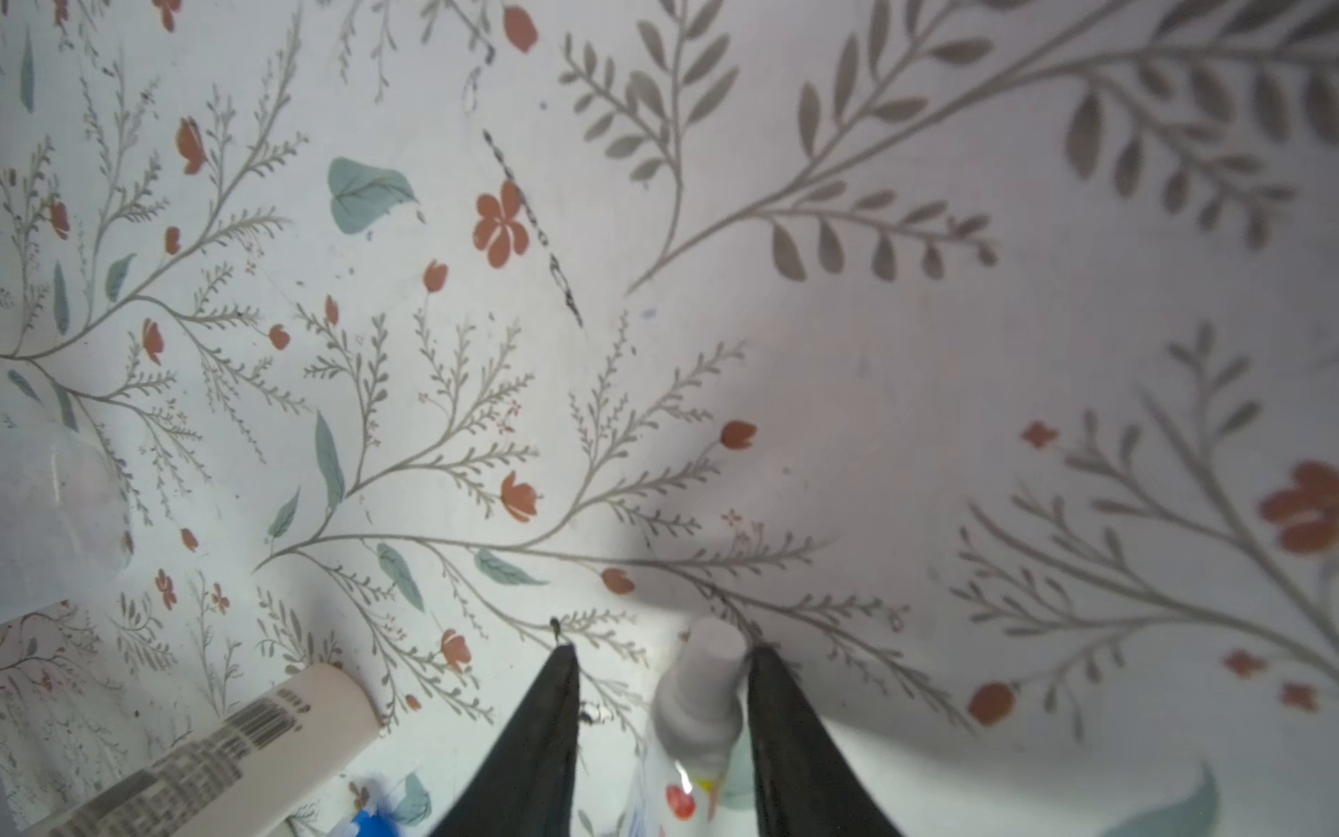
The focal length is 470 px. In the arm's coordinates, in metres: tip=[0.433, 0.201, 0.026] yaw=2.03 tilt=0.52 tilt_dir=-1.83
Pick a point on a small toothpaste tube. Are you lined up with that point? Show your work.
Small toothpaste tube: pixel (699, 700)
Spot straight below the gripper: (675, 662)
Offset right in the picture: about 0.006 m
Offset up in the picture: about -0.005 m
Picture right, in the arm's axes = (cos(yaw), sin(yaw)) = (cos(2.03), sin(2.03)) = (-0.443, 0.896)
Picture up, in the arm's axes = (-sin(yaw), cos(yaw)) = (-0.896, -0.443)
Move = offset right * picture right + offset up * picture up = 0.006 * (-0.443, 0.896) + (-0.005) * (-0.896, -0.443) = (0.002, 0.008) m
Target = tip + move = (0.433, 0.201) + (0.002, 0.008) = (0.435, 0.209) m
Length of the move = sqrt(0.002^2 + 0.008^2) = 0.008 m
Lined up (within 0.02 m)? 0.008 < 0.02, so yes
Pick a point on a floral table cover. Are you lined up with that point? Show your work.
Floral table cover: pixel (870, 363)
Spot straight below the gripper: (675, 662)
Offset right in the picture: about 0.035 m
Offset up in the picture: about 0.060 m
Picture right, in the arm's axes = (cos(yaw), sin(yaw)) = (cos(2.03), sin(2.03)) = (-0.443, 0.896)
Picture up, in the arm's axes = (-sin(yaw), cos(yaw)) = (-0.896, -0.443)
Move = offset right * picture right + offset up * picture up = 0.035 * (-0.443, 0.896) + 0.060 * (-0.896, -0.443) = (-0.069, 0.005) m
Target = tip + move = (0.433, 0.201) + (-0.069, 0.005) = (0.364, 0.206) m
Length of the move = sqrt((-0.069)^2 + 0.005^2) = 0.069 m
Lined up (within 0.02 m)? 0.069 >= 0.02, so no
